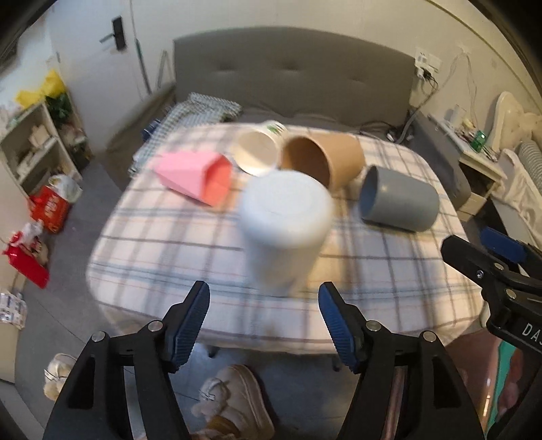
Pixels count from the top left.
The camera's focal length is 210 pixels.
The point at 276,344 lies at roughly 17.3 cm from the camera.
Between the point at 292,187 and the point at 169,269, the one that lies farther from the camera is the point at 169,269.
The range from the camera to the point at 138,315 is 18.4 cm.
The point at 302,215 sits 12.7 cm from the camera.
